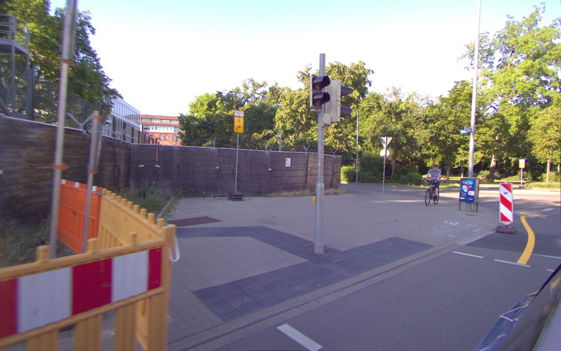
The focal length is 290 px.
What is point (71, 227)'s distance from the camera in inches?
215

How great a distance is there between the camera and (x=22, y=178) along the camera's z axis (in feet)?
16.3

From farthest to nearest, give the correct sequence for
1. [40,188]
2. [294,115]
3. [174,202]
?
[294,115], [174,202], [40,188]

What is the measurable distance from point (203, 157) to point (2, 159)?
8136 millimetres

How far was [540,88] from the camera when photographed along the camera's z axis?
33.0 metres

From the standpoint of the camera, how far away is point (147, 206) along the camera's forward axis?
834cm

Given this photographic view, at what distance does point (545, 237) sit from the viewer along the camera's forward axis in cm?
681

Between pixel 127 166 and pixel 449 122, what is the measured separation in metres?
32.6

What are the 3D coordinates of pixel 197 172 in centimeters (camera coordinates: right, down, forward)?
(-341, 1, 1256)

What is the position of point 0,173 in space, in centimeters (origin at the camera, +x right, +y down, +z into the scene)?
(-429, 3, 451)

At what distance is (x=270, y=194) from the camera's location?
1393 centimetres

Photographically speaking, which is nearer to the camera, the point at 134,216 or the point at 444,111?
the point at 134,216

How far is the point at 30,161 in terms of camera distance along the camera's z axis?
5.12 meters

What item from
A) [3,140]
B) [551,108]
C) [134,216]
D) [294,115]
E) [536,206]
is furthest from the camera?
[551,108]

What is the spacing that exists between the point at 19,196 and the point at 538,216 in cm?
1460

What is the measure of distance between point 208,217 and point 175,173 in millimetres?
5044

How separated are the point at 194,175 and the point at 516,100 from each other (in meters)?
48.3

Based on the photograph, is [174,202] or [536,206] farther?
[536,206]

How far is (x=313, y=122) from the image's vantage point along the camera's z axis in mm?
20812

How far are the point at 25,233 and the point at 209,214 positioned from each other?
4.12 m

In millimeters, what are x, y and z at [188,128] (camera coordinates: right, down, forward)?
(-21203, -10031, 69599)

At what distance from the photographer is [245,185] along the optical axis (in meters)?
13.4

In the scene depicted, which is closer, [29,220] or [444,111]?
[29,220]
